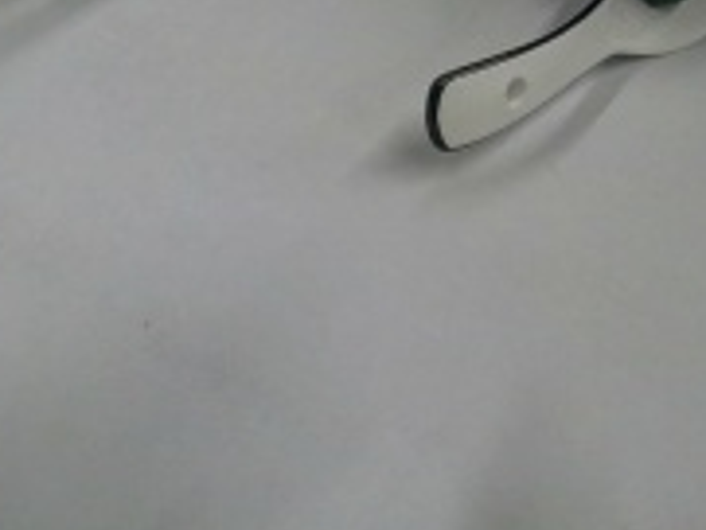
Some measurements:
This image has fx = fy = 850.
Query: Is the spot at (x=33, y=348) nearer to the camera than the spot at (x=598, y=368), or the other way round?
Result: It looks like the spot at (x=33, y=348) is nearer.
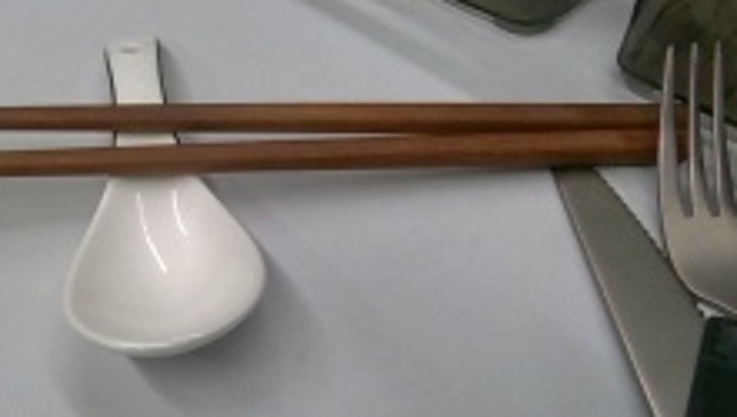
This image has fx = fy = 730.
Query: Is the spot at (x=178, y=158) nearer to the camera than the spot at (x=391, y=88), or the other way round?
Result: It looks like the spot at (x=178, y=158) is nearer.
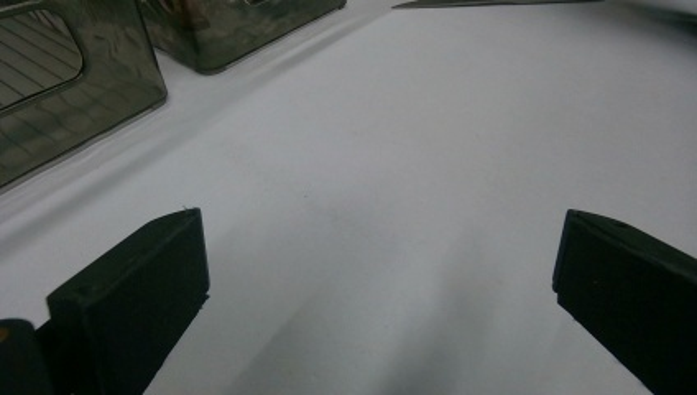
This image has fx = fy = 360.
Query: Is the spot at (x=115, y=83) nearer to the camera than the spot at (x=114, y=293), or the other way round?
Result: It looks like the spot at (x=114, y=293) is nearer.
